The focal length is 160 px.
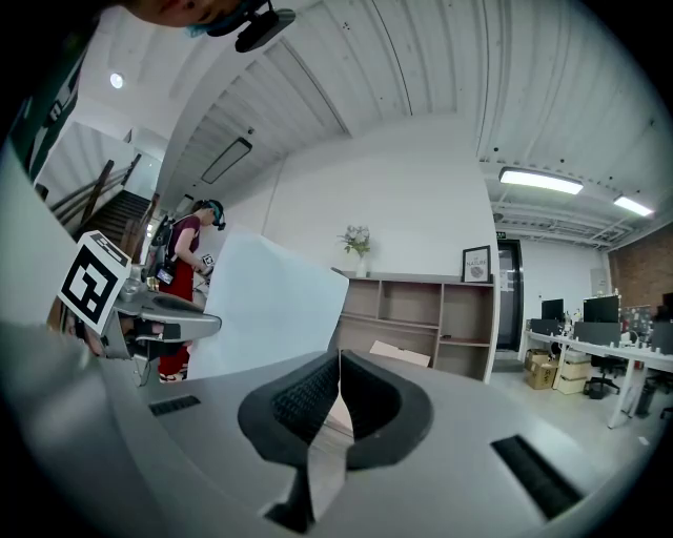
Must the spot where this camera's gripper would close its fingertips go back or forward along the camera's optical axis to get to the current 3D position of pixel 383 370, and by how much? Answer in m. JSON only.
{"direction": "back", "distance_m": 0.031}

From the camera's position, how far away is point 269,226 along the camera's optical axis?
5.103 feet

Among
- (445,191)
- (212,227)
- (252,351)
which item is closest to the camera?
(252,351)

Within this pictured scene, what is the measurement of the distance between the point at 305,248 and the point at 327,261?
0.819 ft

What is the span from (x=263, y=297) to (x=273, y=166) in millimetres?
2316

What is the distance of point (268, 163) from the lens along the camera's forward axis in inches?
76.04

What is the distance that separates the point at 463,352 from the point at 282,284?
0.96 m

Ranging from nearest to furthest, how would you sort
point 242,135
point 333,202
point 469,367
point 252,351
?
point 252,351, point 469,367, point 333,202, point 242,135

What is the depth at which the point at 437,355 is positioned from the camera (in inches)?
28.52

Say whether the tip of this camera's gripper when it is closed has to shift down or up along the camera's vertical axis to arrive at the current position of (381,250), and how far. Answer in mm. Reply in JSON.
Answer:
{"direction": "up", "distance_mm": 176}

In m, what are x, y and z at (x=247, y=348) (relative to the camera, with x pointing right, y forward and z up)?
(-0.125, 0.184, -0.106)

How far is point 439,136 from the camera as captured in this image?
0.94m

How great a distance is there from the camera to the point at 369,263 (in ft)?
3.30

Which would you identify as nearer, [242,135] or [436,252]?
[436,252]

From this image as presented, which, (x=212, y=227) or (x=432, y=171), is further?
(x=212, y=227)

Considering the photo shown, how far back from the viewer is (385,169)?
1.08 metres

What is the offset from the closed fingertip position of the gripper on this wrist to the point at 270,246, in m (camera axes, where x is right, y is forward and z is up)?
(-0.096, 0.116, 0.088)

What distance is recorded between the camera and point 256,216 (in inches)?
68.15

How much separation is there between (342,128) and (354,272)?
161.8 centimetres

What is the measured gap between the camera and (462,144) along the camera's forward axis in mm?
851

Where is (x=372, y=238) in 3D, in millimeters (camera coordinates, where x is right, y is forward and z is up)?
(214, 1029, 212)

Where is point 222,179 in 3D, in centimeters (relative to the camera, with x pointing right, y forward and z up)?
(-204.8, 216.2, 157.9)

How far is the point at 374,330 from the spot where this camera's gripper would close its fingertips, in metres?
0.88

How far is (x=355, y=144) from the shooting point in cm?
127.7

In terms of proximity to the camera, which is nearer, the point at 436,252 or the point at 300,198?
the point at 436,252

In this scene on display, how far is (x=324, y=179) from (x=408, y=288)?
1.19 metres

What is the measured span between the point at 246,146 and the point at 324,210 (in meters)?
1.17
